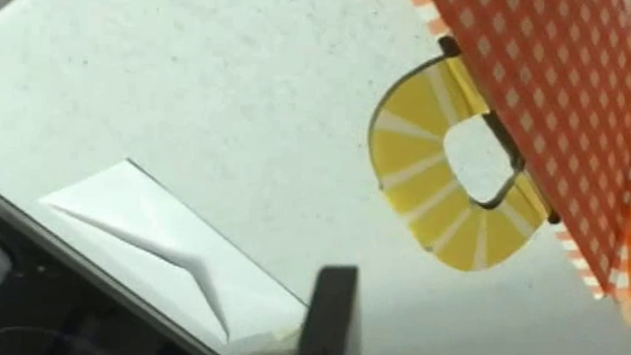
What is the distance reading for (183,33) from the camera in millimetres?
416

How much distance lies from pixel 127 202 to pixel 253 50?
163mm

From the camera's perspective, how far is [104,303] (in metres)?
0.64

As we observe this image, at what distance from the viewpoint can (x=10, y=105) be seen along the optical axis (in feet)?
1.62

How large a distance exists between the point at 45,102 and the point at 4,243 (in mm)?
160

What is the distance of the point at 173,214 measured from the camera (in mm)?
530

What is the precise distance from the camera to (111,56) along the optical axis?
44.2cm

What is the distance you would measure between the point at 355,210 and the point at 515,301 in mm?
110

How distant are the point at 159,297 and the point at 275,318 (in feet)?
0.27

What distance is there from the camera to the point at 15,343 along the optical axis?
2.369 feet

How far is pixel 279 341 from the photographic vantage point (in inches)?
23.94

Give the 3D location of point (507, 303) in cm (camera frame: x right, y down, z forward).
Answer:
(11.2, 7.4, 50.5)

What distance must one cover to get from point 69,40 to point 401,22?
0.553ft

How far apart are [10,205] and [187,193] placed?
0.13 metres

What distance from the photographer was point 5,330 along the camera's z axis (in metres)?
0.71

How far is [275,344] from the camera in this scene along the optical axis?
615 millimetres

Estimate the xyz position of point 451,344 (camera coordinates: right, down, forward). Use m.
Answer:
(0.087, 0.106, 0.556)

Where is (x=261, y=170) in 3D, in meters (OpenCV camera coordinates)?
(-0.028, -0.003, 0.477)
